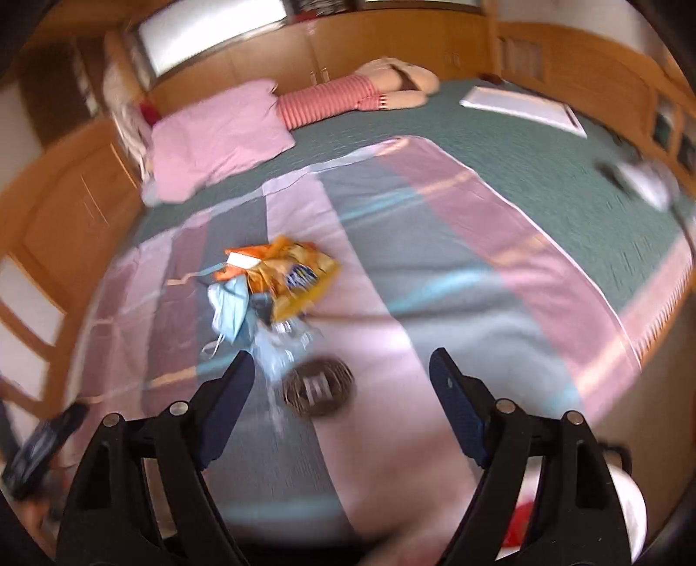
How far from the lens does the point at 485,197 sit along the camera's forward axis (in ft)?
1.323

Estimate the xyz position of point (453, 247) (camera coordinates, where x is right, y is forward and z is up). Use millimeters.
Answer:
(151, 351, 48)

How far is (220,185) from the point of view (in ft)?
2.269

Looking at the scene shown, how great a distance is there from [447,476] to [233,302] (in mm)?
311

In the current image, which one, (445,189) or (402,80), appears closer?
(445,189)

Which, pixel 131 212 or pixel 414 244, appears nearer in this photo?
pixel 414 244

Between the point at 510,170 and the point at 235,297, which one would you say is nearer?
the point at 235,297

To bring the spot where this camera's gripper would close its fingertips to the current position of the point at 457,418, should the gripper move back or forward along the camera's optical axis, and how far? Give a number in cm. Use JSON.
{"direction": "back", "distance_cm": 5.2}

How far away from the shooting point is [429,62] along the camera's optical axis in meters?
1.016

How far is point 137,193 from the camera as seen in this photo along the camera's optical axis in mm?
765

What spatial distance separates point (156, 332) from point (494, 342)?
50.6 centimetres

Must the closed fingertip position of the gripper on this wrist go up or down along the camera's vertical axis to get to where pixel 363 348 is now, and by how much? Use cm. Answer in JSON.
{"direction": "down", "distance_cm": 3.6}

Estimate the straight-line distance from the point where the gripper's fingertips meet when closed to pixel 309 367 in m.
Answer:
0.176

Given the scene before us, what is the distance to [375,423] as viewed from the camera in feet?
0.773

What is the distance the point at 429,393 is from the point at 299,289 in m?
0.188

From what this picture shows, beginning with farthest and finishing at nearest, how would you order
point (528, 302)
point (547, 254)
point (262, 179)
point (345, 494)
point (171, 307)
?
point (262, 179)
point (171, 307)
point (547, 254)
point (528, 302)
point (345, 494)

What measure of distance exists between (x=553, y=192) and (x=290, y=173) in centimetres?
58.8

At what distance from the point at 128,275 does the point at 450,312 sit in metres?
0.723

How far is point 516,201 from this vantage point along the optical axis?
38.6 centimetres

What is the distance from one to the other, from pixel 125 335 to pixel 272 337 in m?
0.362

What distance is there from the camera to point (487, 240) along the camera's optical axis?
344mm

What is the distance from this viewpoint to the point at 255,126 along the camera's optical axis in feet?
2.380

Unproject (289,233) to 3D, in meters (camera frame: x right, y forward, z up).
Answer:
(-0.097, 0.453, 0.086)

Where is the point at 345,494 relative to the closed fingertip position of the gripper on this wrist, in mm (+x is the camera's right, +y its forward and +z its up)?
(0, 66, -164)

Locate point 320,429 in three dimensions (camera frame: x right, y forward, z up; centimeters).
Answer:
(-2.5, 24.2, -14.9)

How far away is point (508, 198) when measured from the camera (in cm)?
39.5

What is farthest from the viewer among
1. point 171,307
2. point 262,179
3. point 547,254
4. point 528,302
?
point 262,179
